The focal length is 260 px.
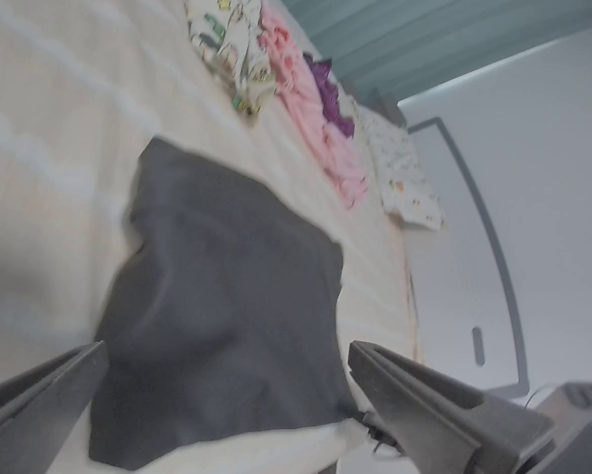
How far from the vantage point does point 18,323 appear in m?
0.07

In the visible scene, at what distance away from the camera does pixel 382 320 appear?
672mm

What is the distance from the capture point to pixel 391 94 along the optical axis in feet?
5.68

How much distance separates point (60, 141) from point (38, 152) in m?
0.01

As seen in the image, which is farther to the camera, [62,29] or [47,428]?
[62,29]

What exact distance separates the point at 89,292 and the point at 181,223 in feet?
0.22

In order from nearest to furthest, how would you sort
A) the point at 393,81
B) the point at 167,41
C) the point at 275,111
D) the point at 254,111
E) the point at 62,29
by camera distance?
the point at 62,29 → the point at 167,41 → the point at 254,111 → the point at 275,111 → the point at 393,81

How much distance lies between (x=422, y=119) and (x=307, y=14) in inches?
37.24

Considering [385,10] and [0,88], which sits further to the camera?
[385,10]

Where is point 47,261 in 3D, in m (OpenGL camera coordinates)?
(-0.117, -0.014, -0.090)

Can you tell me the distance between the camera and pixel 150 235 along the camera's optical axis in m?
0.13

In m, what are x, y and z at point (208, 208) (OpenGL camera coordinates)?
(-0.059, 0.019, -0.171)

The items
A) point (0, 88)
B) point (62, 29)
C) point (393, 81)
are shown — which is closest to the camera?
point (0, 88)

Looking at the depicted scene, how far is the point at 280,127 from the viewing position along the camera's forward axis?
0.39 meters

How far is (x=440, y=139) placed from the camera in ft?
4.72

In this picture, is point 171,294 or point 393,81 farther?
point 393,81

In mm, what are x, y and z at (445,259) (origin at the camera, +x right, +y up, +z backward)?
(694, -109, -1189)

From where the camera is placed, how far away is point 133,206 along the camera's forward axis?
13.1 cm

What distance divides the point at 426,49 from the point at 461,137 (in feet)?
1.99

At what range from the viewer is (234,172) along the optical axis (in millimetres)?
205

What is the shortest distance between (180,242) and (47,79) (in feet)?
0.44

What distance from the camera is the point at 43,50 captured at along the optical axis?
9.1cm

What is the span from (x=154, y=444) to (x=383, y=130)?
149.8 centimetres
